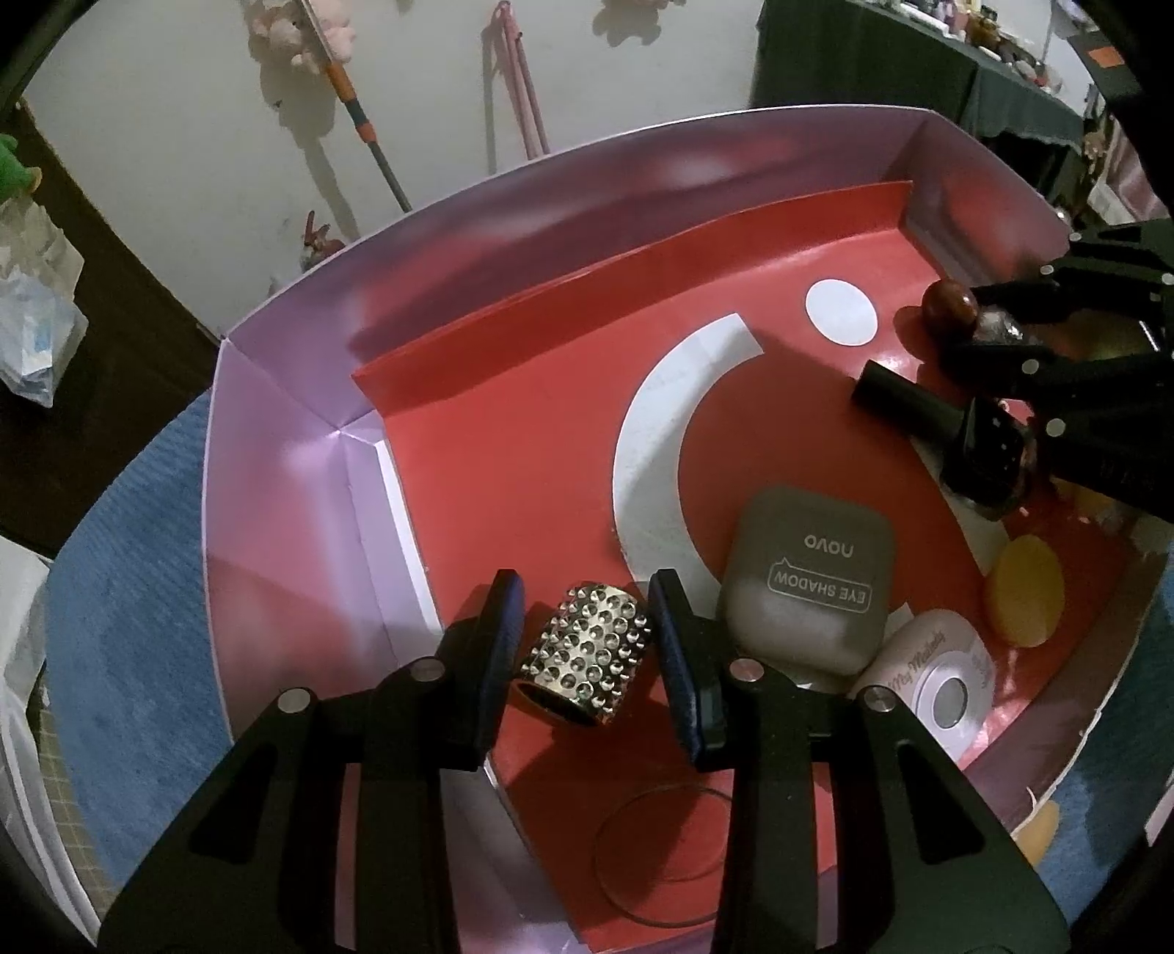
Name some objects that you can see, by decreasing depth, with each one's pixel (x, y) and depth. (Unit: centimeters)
1. brown round ball: [950, 310], 12.4 cm
2. purple box: [316, 580], 11.4 cm
3. gray eye shadow case: [807, 582], 10.4 cm

